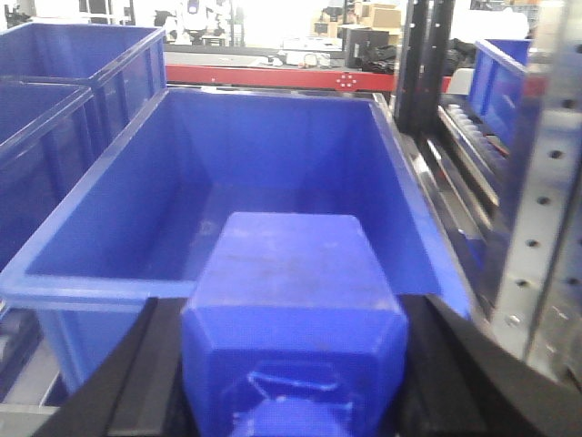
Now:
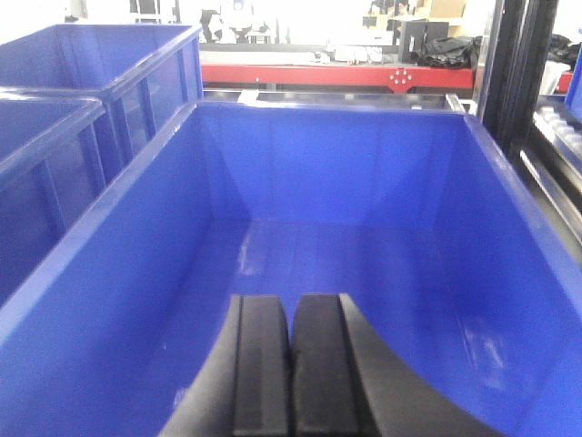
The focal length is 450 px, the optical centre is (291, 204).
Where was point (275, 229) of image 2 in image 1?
[231, 192]
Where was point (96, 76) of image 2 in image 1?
[69, 70]
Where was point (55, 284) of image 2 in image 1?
[85, 198]
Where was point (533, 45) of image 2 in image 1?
[436, 53]
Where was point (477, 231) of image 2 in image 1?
[374, 182]
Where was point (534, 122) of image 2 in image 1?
[438, 115]
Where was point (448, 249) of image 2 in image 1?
[360, 202]
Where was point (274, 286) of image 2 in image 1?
hidden
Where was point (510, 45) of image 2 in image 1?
[418, 52]
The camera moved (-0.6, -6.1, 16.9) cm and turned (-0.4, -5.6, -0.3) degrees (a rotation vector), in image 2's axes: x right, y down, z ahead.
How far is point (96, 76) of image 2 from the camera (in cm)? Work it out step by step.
In image 1: (69, 70)
Lens distortion: small
Corrected for the turn = (69, 70) rotated by (0.4, 5.6, 0.3) degrees = (122, 71)
Shift in x = 122 - 96 = 26 px
Pixels from centre = 122 - 291 = -169 px
Depth = (focal length * move right - pixels from centre * move ahead) / shift = (450 * (-0.6) - (-169) * 16.9) / 26 = (-270 - (-2856.1)) / 26 = 2586.1 / 26 = 99.5 cm
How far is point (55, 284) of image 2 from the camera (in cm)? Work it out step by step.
In image 1: (85, 198)
Lens distortion: small
Corrected for the turn = (85, 198) rotated by (0.4, 5.6, 0.3) degrees = (136, 194)
Shift in y = 194 - 284 = -90 px
Pixels from centre = 194 - 204 = -10 px
Depth = (focal length * move down - pixels from centre * move ahead) / shift = (450 * (-6.1) - (-10) * 16.9) / (-90) = (-2745 - (-169)) / (-90) = -2576 / (-90) = 28.6 cm
